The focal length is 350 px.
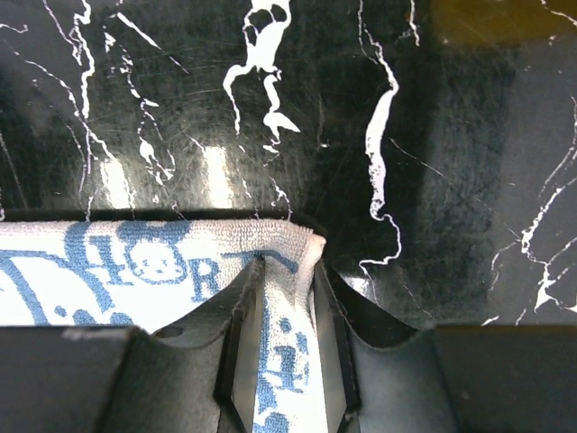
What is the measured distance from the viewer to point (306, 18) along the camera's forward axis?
0.120 m

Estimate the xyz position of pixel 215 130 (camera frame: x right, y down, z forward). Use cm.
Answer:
(-3.0, -3.5, 13.8)

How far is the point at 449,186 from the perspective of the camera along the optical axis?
13.2 cm

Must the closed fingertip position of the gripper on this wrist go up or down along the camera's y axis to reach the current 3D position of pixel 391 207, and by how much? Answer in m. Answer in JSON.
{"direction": "up", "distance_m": 0.025}

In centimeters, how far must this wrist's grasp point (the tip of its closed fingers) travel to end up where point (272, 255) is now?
0.8

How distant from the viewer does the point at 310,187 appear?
0.461 ft

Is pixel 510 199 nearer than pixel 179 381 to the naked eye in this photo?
No

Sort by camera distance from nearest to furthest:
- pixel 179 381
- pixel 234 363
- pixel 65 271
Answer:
pixel 179 381
pixel 234 363
pixel 65 271

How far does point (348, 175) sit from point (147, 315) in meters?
0.112

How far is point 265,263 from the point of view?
0.493ft

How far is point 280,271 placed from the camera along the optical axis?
15.1 centimetres

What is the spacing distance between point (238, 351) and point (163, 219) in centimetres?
9.7

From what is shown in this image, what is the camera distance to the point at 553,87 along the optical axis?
0.115 metres

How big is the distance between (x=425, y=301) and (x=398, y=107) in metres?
0.082

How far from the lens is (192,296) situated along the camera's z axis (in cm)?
15.7

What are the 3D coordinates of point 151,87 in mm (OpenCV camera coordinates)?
(-54, -51, 136)

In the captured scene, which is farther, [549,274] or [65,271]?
[65,271]

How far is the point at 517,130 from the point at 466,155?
0.018 m

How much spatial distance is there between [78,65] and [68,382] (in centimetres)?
14.6

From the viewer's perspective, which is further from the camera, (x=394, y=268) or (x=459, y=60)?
(x=394, y=268)

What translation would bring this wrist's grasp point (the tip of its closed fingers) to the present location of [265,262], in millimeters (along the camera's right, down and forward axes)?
(-10, -2, 1)

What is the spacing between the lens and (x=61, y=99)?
0.472 feet

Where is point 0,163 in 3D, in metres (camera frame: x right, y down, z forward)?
(-0.133, -0.026, 0.159)

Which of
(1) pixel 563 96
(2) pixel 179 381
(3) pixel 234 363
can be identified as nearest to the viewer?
(2) pixel 179 381

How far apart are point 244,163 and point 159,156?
3.7 cm

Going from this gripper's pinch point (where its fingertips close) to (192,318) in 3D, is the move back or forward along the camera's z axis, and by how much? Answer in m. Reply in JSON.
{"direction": "back", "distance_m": 0.065}

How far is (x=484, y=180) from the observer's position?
5.09 inches
